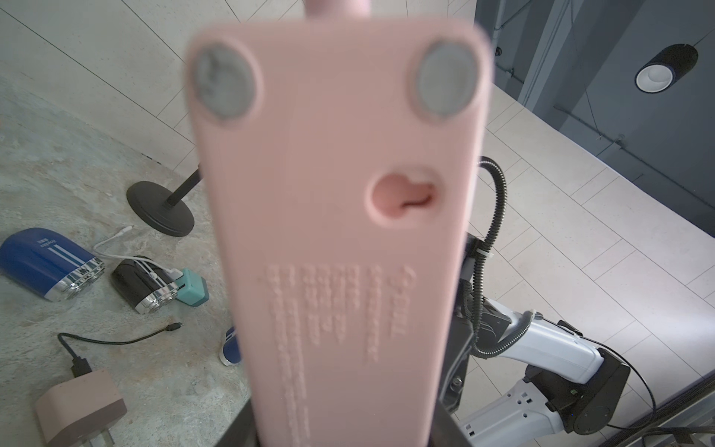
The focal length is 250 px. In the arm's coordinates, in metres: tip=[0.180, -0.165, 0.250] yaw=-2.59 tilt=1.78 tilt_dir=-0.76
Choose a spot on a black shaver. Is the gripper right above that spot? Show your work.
Black shaver: pixel (142, 282)
Spot straight below the gripper: below the picture
Gap right in the picture ≈ -0.139 m
Gap up in the picture ≈ 0.215 m
Picture right, in the arm's axes = (cos(yaw), sin(yaw)) = (cos(-2.59), sin(-2.59)) = (-0.852, -0.524)
Picture up, in the arm's axes = (-sin(yaw), cos(yaw)) = (0.524, -0.852)
Move = gap right · picture right + gap up · picture up = -0.139 · (-0.852, -0.524) + 0.215 · (0.524, -0.852) = (0.231, -0.110) m
Target = tip + move = (0.180, -0.165) + (0.231, -0.110) = (0.411, -0.275) m
Length of the move = √(0.231² + (-0.110)²) = 0.256 m
Lined up (within 0.02 m)? 0.256 ≥ 0.02, so no
